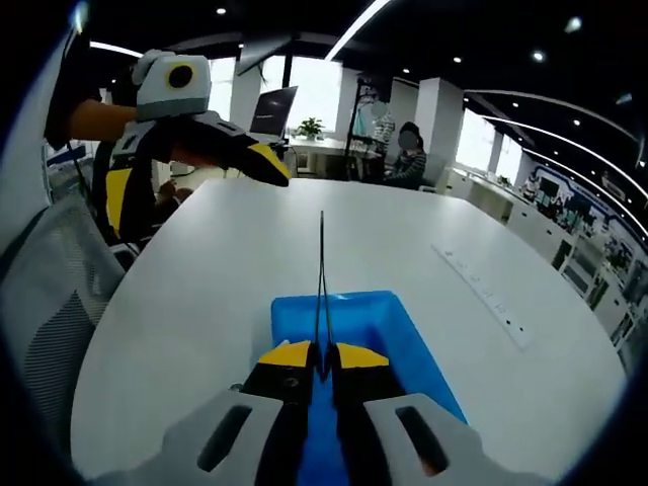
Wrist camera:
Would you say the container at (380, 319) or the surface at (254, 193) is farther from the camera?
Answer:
surface at (254, 193)
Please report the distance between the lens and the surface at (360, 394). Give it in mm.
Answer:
63
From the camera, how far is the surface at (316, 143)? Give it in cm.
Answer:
236.7
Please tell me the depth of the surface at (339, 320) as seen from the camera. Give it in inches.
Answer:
8.2
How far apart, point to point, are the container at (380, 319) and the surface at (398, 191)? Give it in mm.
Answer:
676
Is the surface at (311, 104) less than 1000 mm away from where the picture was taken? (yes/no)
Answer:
No
